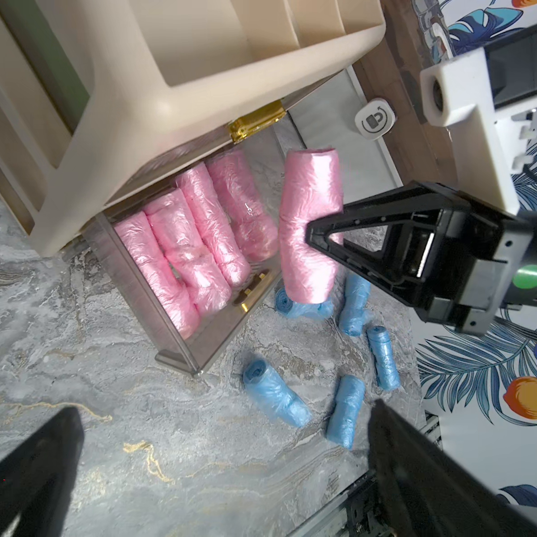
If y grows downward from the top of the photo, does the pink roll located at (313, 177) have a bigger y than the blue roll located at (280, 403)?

No

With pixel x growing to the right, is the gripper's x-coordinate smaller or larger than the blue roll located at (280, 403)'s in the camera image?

Smaller

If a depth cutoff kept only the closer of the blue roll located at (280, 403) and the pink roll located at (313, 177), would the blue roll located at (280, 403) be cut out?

Yes

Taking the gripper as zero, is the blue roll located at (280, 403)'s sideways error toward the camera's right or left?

Right

